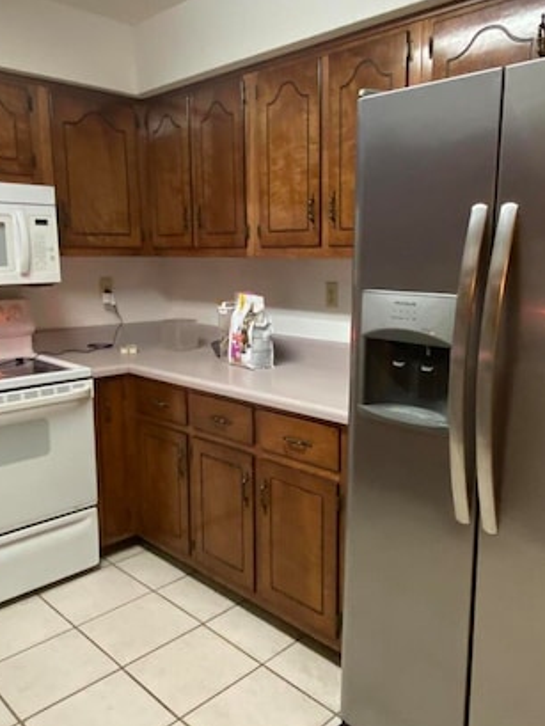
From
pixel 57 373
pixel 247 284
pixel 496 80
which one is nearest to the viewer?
pixel 496 80

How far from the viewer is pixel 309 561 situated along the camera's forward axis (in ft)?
6.89

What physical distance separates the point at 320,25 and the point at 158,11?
1024 millimetres

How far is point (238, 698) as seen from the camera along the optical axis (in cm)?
197

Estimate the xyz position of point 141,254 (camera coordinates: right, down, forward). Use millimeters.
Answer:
(-641, -547, 3137)

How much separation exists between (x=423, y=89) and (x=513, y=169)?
11.2 inches

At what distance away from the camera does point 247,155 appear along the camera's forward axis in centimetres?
247

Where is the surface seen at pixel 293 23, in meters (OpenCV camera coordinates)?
(0.08, -1.21, 2.18)

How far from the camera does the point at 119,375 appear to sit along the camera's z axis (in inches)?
108

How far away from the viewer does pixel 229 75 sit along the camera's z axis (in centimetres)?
254

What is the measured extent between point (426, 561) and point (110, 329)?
2362 millimetres

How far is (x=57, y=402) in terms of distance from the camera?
249 centimetres

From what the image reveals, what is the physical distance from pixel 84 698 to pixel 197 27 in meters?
2.52

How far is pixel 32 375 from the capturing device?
247cm

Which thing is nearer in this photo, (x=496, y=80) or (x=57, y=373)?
(x=496, y=80)

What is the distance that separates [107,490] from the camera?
279cm

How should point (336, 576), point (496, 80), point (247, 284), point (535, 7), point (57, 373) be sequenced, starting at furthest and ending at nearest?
point (247, 284) → point (57, 373) → point (336, 576) → point (535, 7) → point (496, 80)

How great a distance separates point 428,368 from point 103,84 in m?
2.20

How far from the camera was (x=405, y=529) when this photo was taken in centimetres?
148

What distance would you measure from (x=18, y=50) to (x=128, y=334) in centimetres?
142

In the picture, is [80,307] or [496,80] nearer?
[496,80]

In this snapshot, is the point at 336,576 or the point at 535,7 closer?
the point at 535,7

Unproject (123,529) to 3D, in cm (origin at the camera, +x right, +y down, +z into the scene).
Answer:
(-66, 74, 287)
